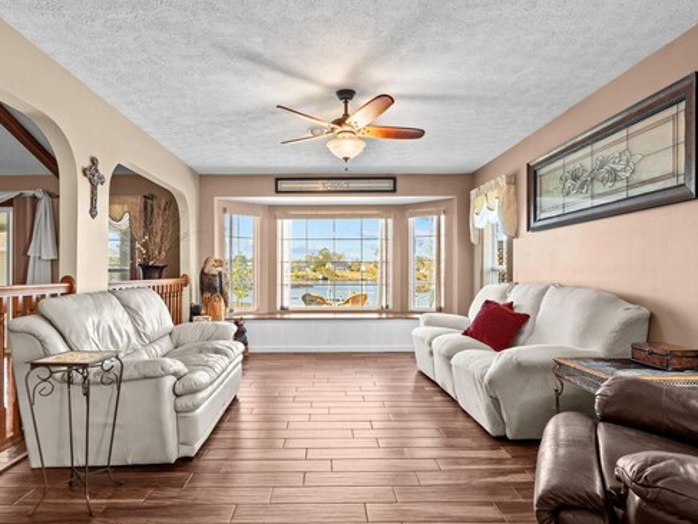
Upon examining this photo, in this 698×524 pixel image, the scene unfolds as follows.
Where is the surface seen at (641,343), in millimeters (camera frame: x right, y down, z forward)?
(1686, 474, 2997)

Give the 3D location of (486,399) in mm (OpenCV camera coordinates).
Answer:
(941, 947, 3513)

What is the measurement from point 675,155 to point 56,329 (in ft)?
12.4

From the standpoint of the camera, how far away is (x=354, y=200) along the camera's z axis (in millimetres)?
7226

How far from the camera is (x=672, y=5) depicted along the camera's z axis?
268 centimetres

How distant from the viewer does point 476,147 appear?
5.57m

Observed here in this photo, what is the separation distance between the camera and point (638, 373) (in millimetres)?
2684

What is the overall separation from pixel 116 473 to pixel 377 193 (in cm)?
488

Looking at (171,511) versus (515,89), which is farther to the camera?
(515,89)

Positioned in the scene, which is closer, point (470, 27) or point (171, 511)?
point (171, 511)

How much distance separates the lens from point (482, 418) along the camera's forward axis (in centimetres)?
364

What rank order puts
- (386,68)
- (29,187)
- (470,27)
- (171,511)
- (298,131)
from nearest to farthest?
(171,511)
(470,27)
(386,68)
(298,131)
(29,187)

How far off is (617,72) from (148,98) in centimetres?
340

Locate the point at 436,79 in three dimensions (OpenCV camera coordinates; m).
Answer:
(0.61, -1.28, 3.63)

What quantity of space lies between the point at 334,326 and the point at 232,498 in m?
4.53

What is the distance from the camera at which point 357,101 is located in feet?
13.1

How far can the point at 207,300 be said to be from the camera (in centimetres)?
632

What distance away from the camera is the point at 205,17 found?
106 inches

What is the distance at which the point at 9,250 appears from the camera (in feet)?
22.3

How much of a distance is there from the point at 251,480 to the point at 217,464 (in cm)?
33

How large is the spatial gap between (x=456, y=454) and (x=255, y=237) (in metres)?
5.12

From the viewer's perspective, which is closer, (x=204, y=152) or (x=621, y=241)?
(x=621, y=241)

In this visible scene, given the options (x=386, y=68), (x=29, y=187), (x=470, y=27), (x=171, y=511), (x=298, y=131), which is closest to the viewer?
(x=171, y=511)
